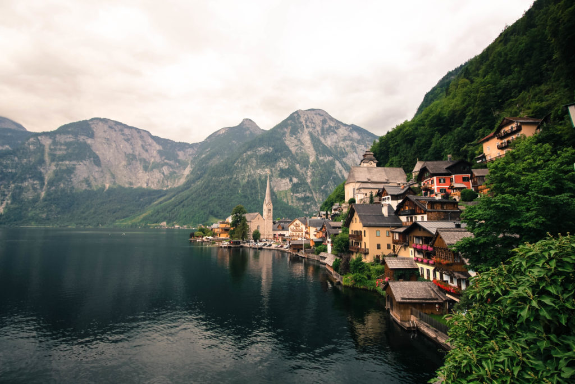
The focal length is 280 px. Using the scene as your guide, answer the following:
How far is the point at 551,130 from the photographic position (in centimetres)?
4253

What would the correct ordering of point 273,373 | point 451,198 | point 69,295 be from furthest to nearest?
point 451,198 > point 69,295 > point 273,373

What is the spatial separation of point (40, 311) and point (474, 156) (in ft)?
326

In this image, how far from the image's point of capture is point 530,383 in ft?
27.6

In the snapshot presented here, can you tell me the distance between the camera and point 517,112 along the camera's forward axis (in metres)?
71.4

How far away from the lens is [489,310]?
10797 mm

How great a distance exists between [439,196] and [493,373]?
63.0m

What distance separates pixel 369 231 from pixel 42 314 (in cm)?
5644

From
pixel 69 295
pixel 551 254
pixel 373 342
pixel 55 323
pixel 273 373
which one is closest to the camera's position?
pixel 551 254

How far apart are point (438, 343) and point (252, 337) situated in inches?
807

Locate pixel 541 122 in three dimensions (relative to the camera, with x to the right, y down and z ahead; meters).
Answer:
(45.96, -12.59, 50.91)

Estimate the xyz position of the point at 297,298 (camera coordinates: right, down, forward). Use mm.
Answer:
(1852, 18925, 50188)

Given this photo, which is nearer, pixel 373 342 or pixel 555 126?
pixel 373 342

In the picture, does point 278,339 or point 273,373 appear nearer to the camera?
point 273,373

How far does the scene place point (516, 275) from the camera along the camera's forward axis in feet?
33.9

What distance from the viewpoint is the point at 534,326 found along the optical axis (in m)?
8.80

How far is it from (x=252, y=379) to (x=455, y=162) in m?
67.4

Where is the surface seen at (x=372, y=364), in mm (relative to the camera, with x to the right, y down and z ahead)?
(8152, 16465, 26969)

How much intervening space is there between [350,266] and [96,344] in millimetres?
44730

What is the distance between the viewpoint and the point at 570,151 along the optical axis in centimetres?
2753

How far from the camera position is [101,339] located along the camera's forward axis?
109ft

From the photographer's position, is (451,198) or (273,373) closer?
(273,373)

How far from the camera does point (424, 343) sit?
3016 cm
